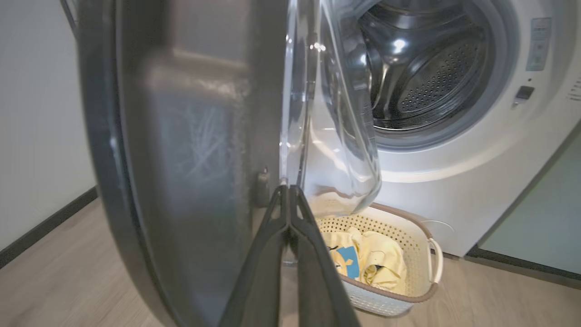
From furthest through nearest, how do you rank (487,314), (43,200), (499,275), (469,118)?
(43,200) → (499,275) → (487,314) → (469,118)

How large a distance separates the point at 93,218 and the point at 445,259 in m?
1.164

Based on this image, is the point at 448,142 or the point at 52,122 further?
the point at 52,122

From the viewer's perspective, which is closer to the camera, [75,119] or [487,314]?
[487,314]

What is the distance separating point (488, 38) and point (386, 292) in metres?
0.473

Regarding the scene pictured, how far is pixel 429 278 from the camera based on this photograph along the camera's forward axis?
44.0 centimetres

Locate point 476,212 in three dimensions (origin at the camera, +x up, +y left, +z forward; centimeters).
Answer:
(-12.9, -43.9, 50.9)

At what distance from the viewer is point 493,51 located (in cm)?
35.0

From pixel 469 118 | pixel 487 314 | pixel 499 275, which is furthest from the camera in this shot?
pixel 499 275

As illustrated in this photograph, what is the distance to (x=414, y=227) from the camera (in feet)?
1.820

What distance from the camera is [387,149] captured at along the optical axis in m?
0.521

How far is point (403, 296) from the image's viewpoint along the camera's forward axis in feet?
1.313

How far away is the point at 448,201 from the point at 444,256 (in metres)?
0.231

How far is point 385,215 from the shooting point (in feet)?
1.956

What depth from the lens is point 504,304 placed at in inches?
20.84

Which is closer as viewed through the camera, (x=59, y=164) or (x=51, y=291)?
(x=51, y=291)

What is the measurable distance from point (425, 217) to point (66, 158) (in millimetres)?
1133

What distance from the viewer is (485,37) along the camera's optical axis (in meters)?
0.350

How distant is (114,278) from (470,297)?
0.953m

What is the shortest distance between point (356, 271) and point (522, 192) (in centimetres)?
39.1

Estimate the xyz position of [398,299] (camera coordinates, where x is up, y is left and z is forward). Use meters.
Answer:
(-0.260, -0.200, 0.401)

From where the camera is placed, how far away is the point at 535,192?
43.1cm

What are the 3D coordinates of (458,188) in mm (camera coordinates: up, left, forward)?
(-69, -379, 492)
